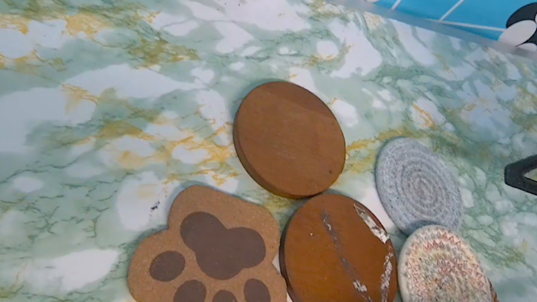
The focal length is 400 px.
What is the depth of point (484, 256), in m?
0.421
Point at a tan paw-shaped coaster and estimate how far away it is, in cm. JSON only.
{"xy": [207, 281], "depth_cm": 29.1}
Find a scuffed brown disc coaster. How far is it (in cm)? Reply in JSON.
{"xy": [338, 254], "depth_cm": 34.0}
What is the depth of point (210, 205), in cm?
31.5
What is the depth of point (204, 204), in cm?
31.3
